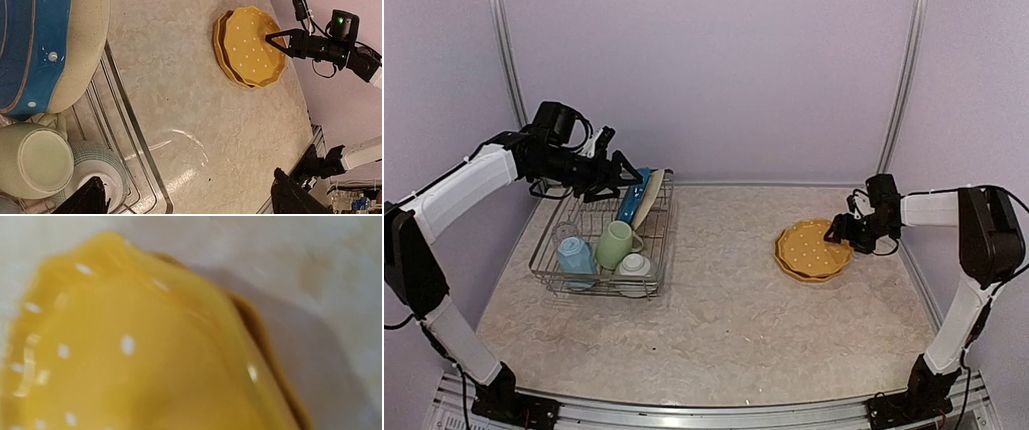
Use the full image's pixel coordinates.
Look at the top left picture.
Aligning the fingers with the blue dotted plate at x=13, y=21, as seen in the wrist camera, takes a vertical move of 60mm up.
For pointing at the cream plate at x=89, y=14, the required shift in the wrist image is up.
In the photo, the blue dotted plate at x=13, y=21 is found to the left of the gripper.
Along where the gripper points, the separation between its tips and the blue dotted plate at x=13, y=21 is 88mm.
The cream plate at x=89, y=14 lies to the gripper's left.
